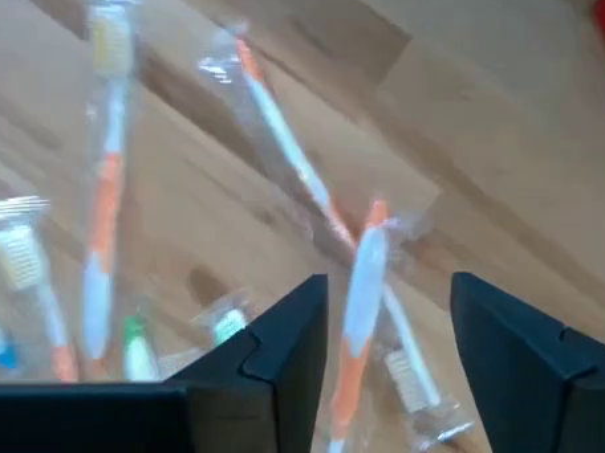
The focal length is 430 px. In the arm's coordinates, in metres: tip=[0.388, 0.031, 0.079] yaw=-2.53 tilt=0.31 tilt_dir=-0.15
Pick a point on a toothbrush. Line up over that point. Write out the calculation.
Toothbrush: pixel (19, 252)
Where the gripper would land: (423, 230)
Error right in the picture ≈ -0.208 m
Error up in the picture ≈ -0.018 m
Picture right, in the arm's axes = (cos(yaw), sin(yaw)) = (cos(-2.53), sin(-2.53)) = (-0.819, -0.574)
Picture up, in the arm's axes = (-sin(yaw), cos(yaw)) = (0.574, -0.819)
Move = error right · picture right + error up · picture up = -0.208 · (-0.819, -0.574) + (-0.018) · (0.574, -0.819) = (0.160, 0.134) m
Goal = tip + move = (0.388, 0.031) + (0.160, 0.134) = (0.548, 0.165) m
Distance to move = √(0.160² + 0.134²) = 0.209 m
Already lined up (within 0.02 m)? 0.209 ≥ 0.02, so no
